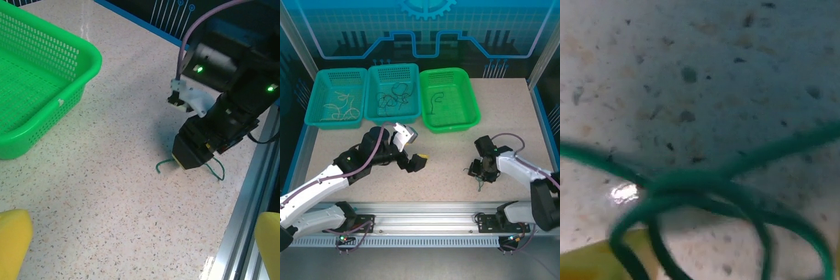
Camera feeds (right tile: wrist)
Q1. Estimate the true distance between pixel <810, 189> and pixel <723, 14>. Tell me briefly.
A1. They're about 4.6 cm apart.

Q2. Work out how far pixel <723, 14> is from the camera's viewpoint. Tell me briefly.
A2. 7.3 cm from the camera.

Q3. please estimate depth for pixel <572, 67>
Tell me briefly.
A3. Maybe 8.7 cm.

